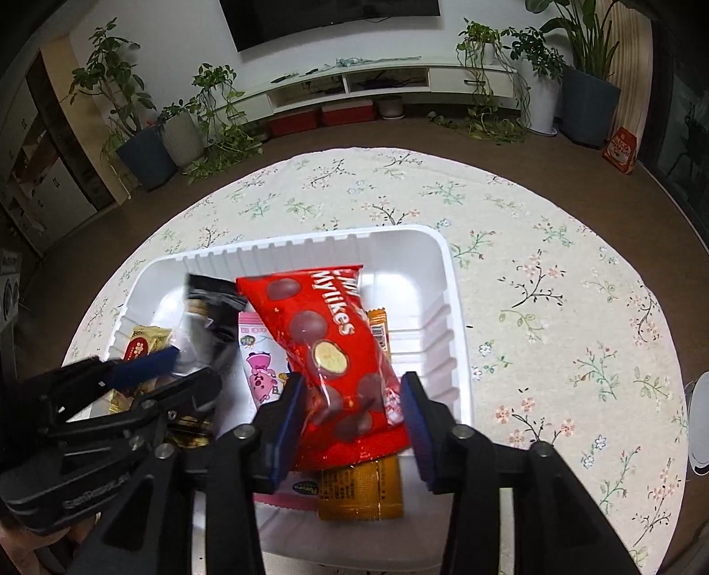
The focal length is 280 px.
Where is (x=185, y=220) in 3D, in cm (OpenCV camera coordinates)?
(-23.1, -9.7, 32.6)

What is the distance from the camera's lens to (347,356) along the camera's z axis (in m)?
0.115

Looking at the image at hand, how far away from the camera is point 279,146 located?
5.290 ft

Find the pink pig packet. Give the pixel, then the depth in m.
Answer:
(260, 357), 0.147 m

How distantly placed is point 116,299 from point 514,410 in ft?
1.359

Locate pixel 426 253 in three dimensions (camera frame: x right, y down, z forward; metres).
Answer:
(0.047, -0.023, 0.179)

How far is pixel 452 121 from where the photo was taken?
4.725 feet

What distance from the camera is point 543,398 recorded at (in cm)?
12.7

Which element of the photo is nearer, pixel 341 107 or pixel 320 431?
pixel 320 431

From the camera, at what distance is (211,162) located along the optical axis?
1.669 metres

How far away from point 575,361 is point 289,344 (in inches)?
6.84

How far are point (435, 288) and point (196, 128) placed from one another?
7.316 ft

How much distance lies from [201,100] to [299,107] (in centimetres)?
70.0

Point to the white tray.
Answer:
(438,284)

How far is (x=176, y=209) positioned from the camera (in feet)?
4.761

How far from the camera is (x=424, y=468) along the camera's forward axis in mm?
67

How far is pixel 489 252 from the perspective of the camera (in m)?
0.199

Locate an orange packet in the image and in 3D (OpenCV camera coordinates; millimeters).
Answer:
[361, 491], at (4, 98, 109)

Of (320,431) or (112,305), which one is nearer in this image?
(320,431)
